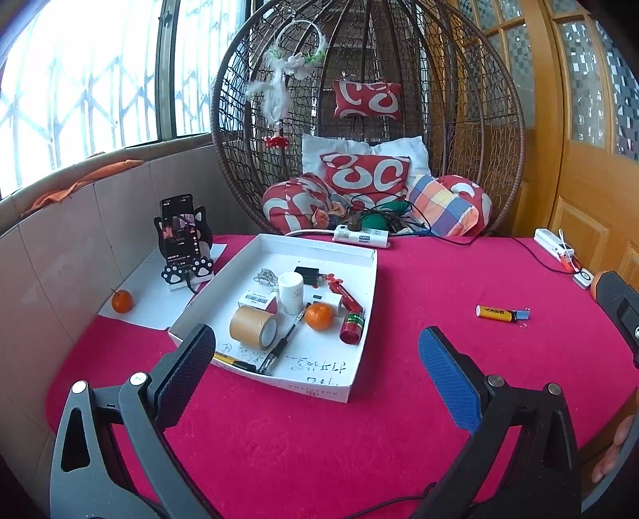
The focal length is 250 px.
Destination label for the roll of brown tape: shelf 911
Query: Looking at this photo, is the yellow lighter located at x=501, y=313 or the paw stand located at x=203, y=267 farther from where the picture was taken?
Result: paw stand
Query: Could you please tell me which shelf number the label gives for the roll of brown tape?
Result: Shelf 911
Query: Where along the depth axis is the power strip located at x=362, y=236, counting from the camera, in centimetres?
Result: 54.3
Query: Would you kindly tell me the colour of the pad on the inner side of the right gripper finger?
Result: The pad is blue.
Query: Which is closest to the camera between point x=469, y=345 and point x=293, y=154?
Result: point x=469, y=345
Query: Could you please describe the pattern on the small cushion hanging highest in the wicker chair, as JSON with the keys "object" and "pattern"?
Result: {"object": "highest cushion", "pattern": "white swirls on a red background"}
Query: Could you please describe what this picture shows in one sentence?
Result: A two-armed gripper faces a table with a pink cover, where a shallow white box holds assorted small items, with a phone on a stand to the left and a hanging wicker chair full of cushions behind.
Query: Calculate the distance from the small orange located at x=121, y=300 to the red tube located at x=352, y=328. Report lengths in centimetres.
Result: 40.2
